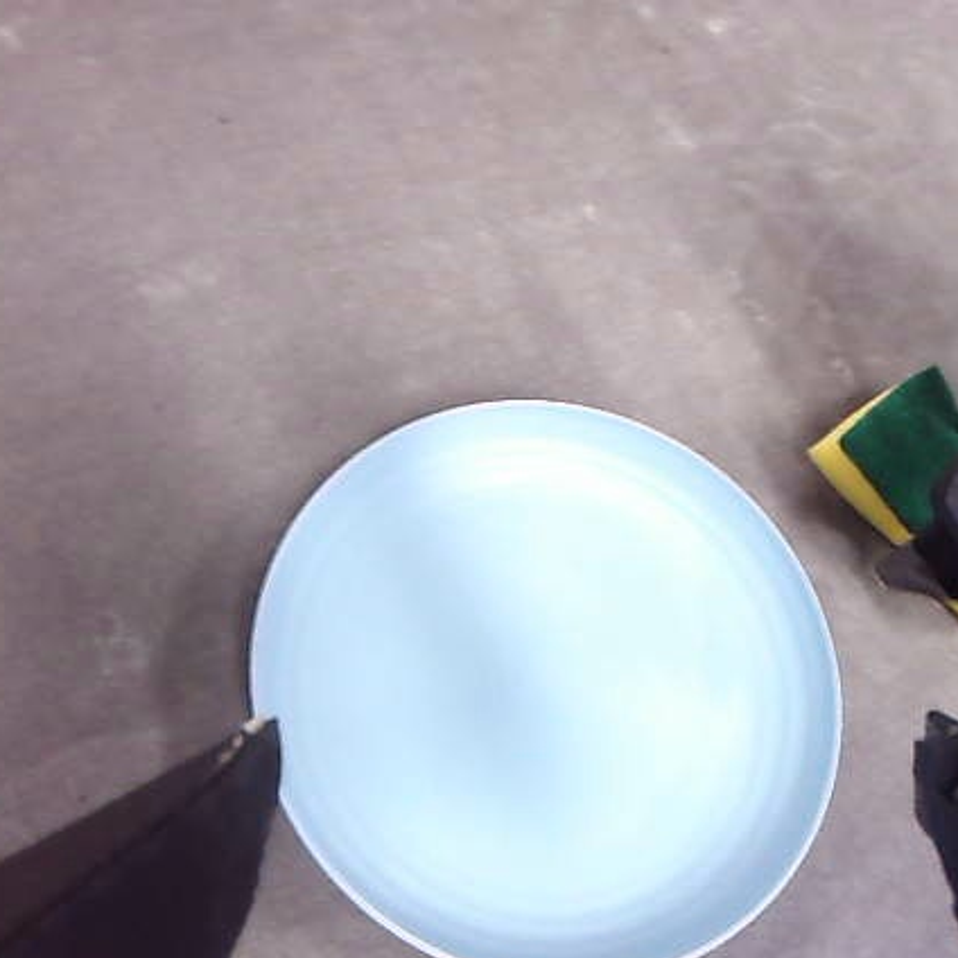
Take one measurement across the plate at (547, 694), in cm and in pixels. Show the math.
Physical span ≈ 20.3 cm
Edges: (251, 694), (839, 694)
Apparent span = 839 - 251 = 588 px
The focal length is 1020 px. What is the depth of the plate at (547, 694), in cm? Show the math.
Depth = focal length * physical span / apparent span = 1020 * 20.3 / 588 = 35.2 cm
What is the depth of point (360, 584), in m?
0.356
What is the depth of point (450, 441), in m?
0.375
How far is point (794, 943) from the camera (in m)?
0.089
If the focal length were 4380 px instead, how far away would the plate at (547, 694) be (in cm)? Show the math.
Depth = focal length * physical span / apparent span = 4380 * 20.3 / 588 = 151.2 cm
